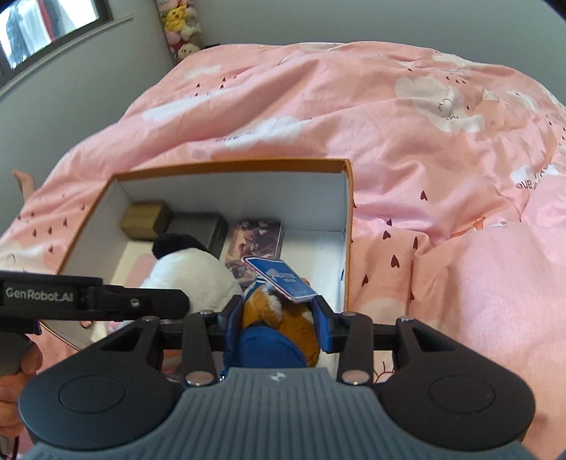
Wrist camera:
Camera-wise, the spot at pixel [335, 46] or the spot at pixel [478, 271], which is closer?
spot at pixel [478, 271]
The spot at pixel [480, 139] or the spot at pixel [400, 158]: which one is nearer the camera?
spot at pixel [400, 158]
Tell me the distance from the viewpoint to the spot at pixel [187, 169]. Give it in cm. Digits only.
27.5
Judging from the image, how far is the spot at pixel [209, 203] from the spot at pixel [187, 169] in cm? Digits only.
5.8
